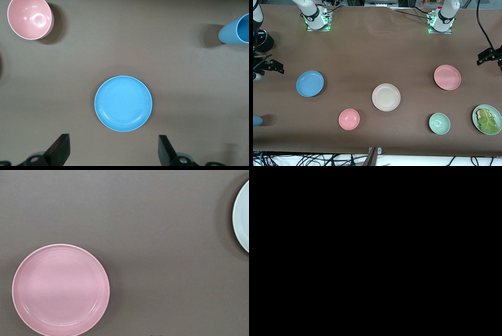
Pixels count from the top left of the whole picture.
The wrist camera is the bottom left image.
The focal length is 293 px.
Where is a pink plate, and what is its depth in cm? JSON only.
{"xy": [59, 290], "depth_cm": 61.4}
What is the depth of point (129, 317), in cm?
62.5
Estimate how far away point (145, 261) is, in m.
0.613
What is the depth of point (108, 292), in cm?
59.2
